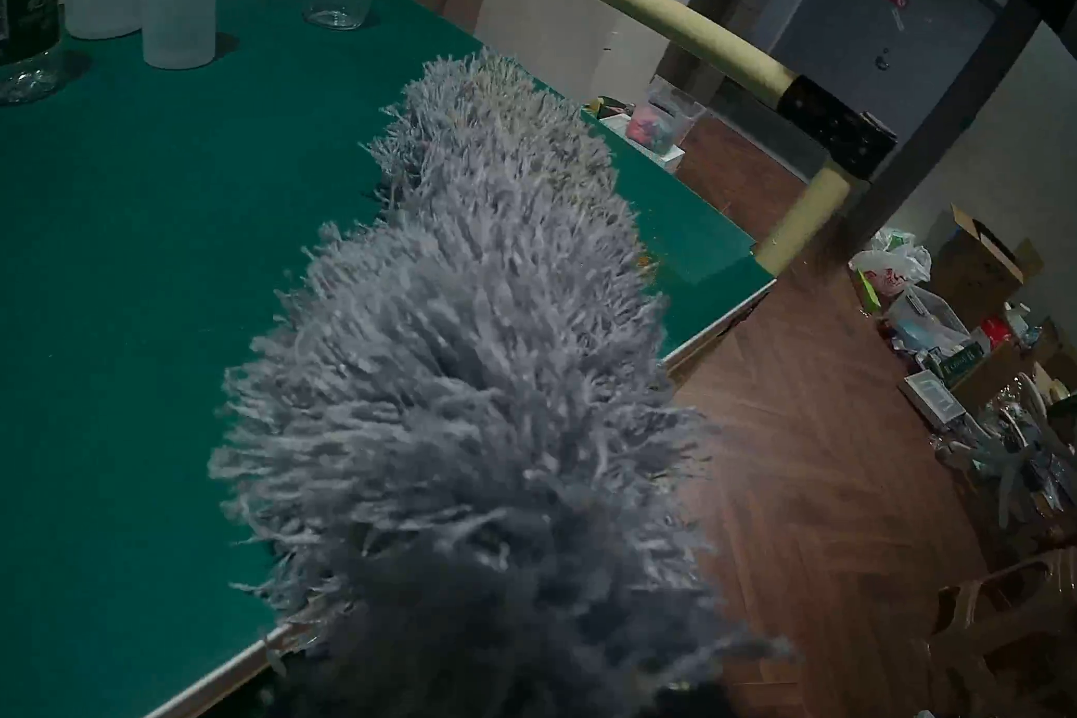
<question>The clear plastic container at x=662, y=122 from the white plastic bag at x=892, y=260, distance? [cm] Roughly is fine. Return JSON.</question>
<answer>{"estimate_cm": 182}</answer>
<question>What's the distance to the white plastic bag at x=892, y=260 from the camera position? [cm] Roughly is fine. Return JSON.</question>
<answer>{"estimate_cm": 251}</answer>
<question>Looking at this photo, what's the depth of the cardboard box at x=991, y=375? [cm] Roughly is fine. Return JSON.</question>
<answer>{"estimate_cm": 201}</answer>
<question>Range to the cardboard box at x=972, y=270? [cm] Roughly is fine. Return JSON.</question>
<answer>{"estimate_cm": 236}</answer>
